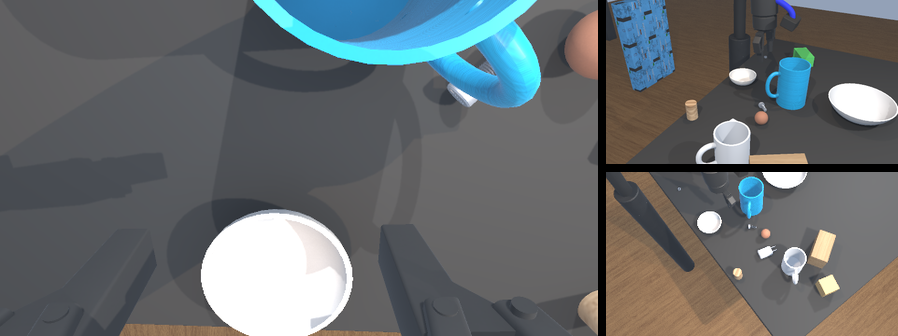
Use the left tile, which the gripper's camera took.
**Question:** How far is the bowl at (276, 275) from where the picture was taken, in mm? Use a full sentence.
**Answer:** In this image, the depth of the bowl at (276, 275) is roughly 226 mm.

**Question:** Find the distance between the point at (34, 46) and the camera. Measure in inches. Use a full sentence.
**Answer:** From where the picture was taken, the point at (34, 46) is about 7.3 in away.

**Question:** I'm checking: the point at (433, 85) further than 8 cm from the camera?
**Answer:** yes

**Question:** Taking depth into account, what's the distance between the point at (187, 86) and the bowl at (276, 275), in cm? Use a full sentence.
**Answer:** The distance from the point at (187, 86) to the bowl at (276, 275) is 11.9 cm.

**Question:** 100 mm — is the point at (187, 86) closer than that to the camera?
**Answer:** no

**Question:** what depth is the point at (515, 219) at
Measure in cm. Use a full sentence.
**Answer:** Relative to the camera, the point at (515, 219) sits at a depth of 21.7 cm.

